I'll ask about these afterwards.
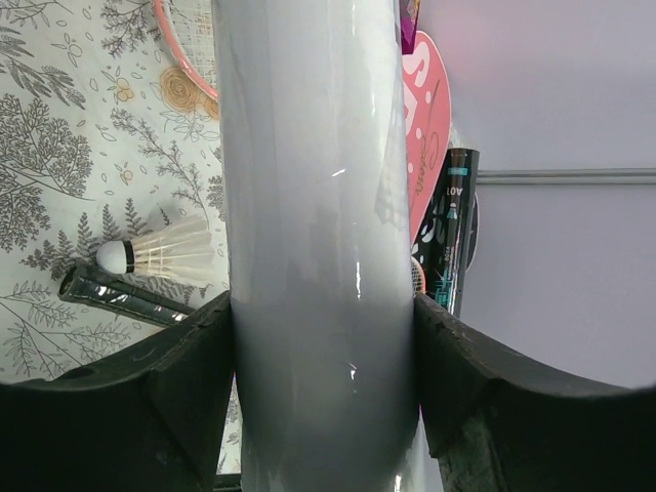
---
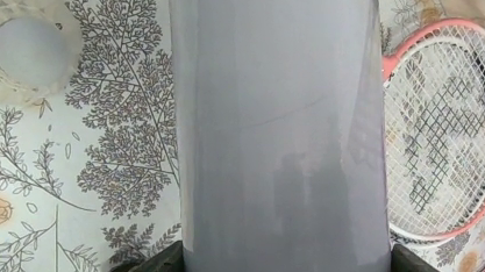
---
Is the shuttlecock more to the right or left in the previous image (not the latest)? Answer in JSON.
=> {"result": "left"}
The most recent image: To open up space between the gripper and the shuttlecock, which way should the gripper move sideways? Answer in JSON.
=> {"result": "right"}
